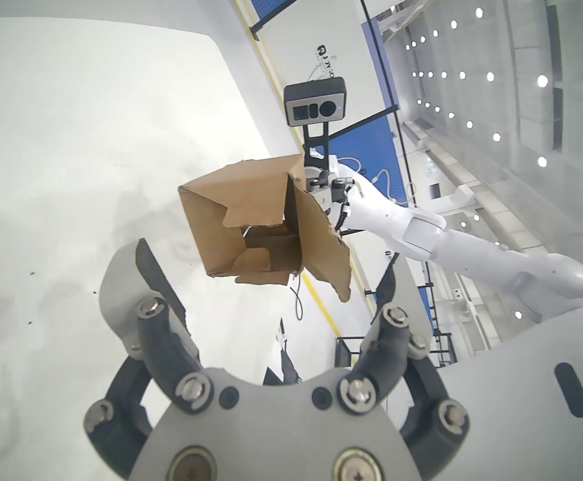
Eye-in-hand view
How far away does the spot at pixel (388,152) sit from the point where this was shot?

~8.5 ft

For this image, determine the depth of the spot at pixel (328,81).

~0.7 ft

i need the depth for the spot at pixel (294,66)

~7.8 ft

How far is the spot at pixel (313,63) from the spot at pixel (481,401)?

~9.9 ft

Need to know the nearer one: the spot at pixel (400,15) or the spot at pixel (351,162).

The spot at pixel (351,162)

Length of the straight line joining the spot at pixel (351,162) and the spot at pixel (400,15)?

~13.2 ft

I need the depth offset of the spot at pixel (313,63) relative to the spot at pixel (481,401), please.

~6.6 ft

